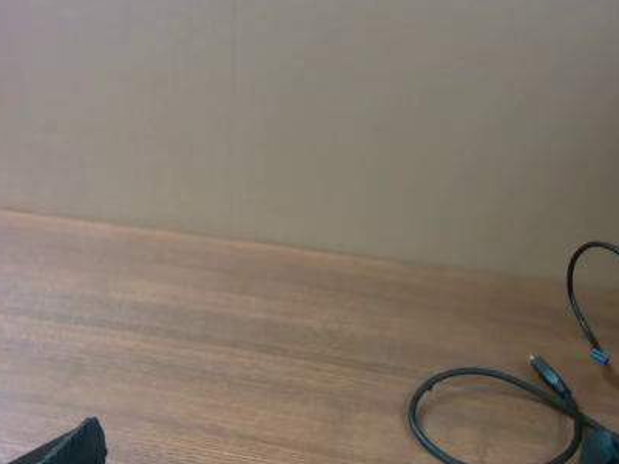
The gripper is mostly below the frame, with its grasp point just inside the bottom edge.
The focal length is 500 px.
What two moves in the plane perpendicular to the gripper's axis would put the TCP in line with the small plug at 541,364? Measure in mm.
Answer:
right by 163mm and down by 180mm
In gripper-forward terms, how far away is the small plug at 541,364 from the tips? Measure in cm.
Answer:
28.7cm
